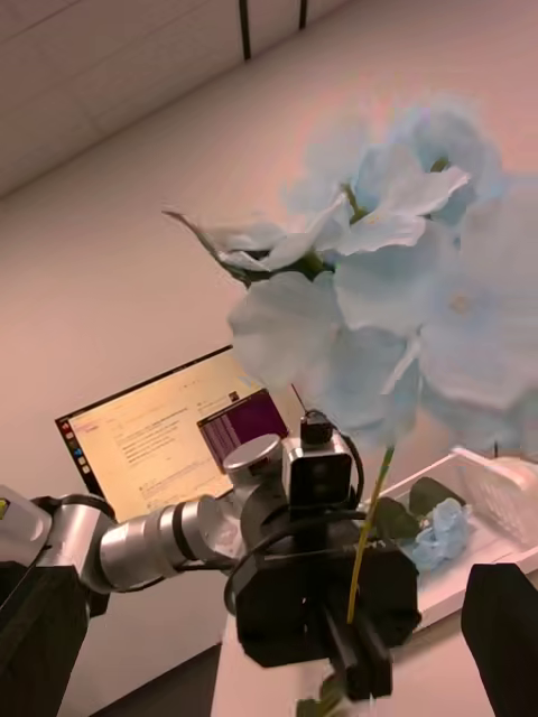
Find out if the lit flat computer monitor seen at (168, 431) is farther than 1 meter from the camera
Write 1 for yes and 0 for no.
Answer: 1
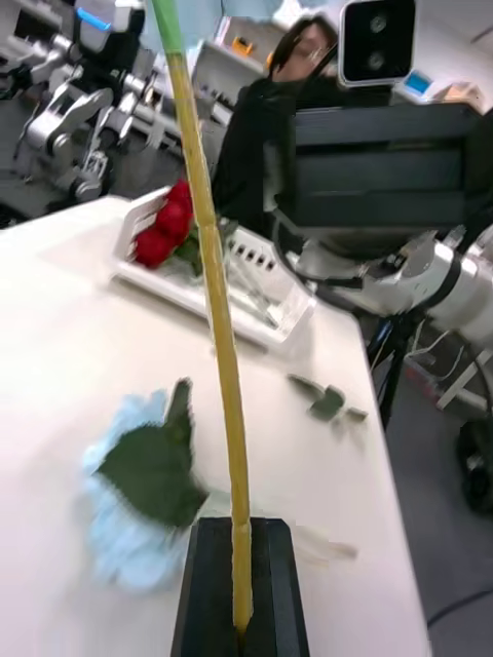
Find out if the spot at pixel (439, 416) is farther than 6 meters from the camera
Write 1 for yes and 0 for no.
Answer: 0
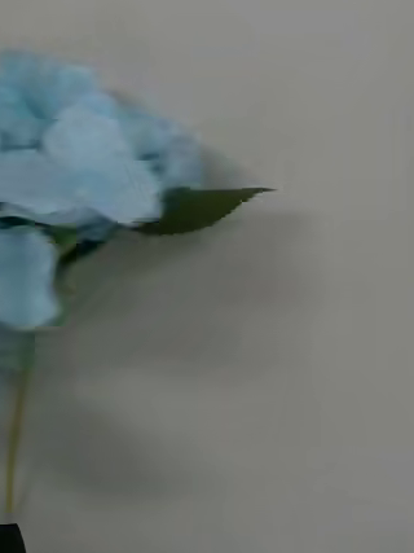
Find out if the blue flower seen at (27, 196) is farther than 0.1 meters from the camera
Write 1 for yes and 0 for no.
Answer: 1
